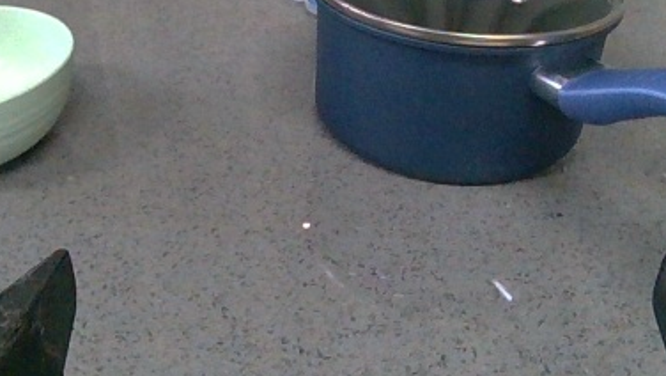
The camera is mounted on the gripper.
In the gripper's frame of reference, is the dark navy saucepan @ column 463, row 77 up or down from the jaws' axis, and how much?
8.5cm down.

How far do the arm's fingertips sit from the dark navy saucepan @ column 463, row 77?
~25.0cm.

